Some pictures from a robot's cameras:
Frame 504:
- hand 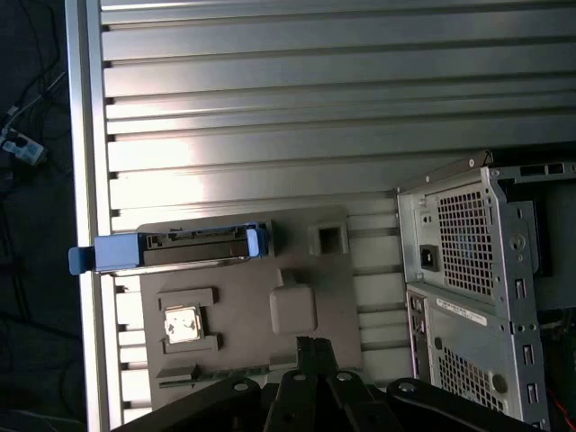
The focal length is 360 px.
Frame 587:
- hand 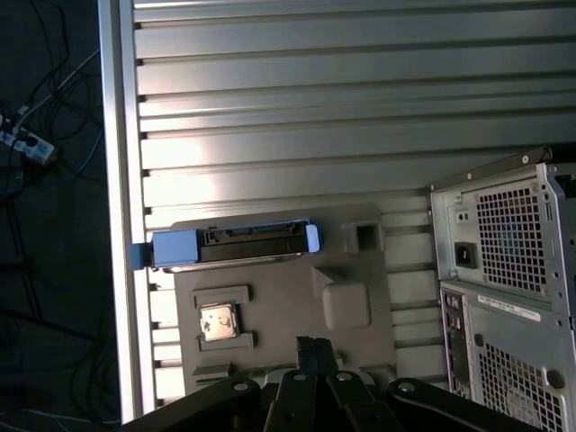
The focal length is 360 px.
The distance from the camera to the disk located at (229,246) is 8.6 in.
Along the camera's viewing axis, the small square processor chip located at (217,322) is 13.8 in out.
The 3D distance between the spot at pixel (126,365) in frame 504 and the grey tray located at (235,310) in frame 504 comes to 5.1 in.
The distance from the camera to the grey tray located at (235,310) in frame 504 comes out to 14.4 in.
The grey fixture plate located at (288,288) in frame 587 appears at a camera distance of 14.4 in.
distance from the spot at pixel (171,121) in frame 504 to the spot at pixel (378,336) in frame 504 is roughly 12.4 in
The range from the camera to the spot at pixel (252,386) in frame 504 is 4.1 in.
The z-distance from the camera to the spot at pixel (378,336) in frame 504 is 14.7 in.
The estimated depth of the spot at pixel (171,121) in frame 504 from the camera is 14.8 in.
